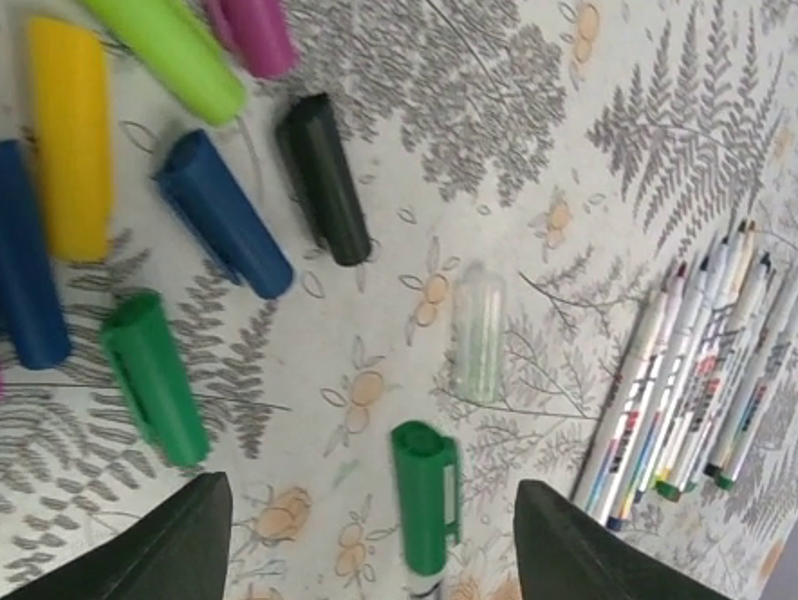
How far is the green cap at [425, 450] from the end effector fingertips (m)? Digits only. 0.015
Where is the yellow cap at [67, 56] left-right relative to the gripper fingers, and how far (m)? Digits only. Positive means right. -0.053
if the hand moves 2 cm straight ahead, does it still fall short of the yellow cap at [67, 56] yes
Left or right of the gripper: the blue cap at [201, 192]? left
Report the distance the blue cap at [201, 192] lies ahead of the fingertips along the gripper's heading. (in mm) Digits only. 51
